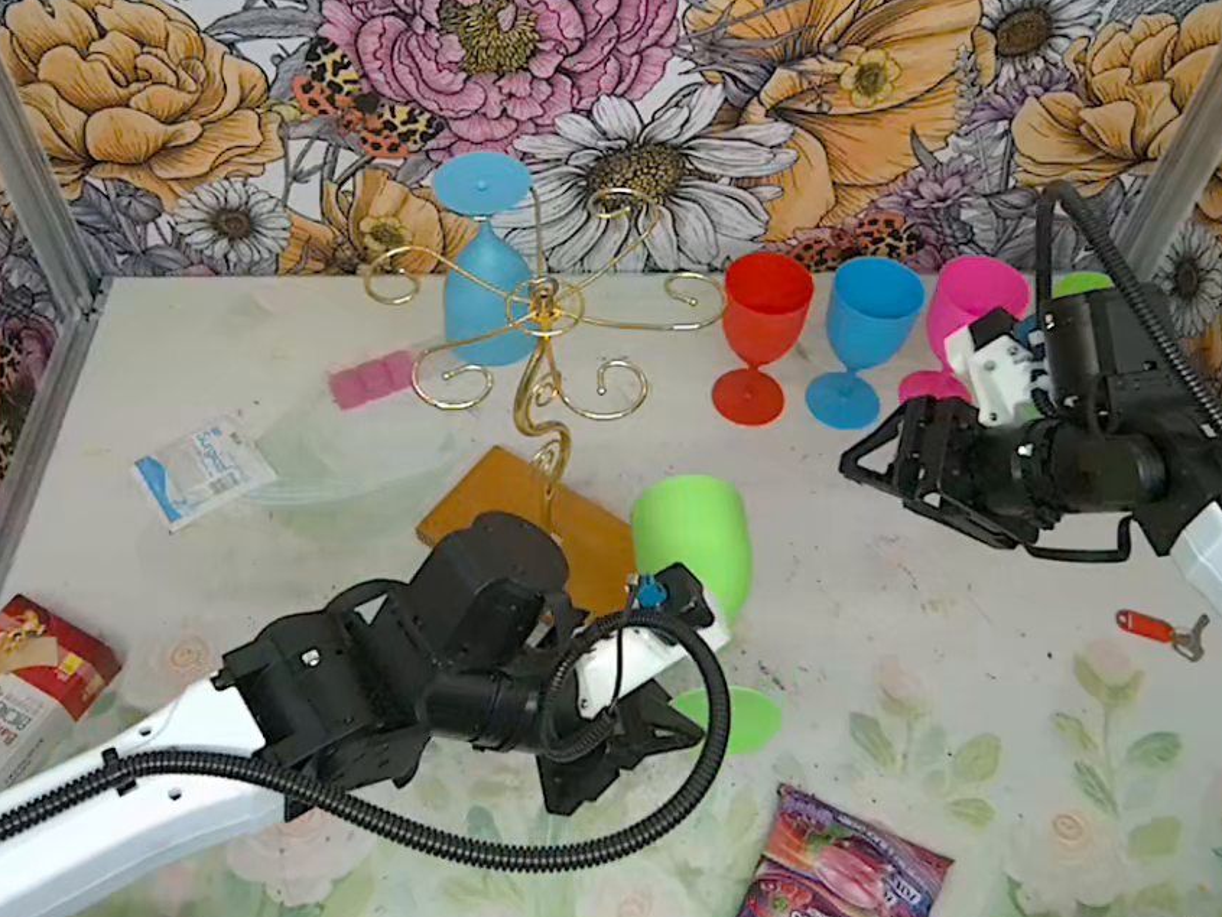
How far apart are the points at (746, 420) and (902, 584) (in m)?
0.226
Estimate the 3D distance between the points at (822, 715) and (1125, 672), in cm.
26.8
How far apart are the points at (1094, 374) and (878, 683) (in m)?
0.422
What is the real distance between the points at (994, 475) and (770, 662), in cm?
34.1
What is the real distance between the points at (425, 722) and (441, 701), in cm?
2.6
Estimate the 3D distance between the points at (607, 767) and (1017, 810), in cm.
45.9
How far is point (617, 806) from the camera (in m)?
0.873
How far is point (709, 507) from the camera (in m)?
0.756
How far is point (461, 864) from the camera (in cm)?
44.8
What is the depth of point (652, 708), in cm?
62.3
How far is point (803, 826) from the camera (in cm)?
83.8
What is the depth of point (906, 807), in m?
0.873
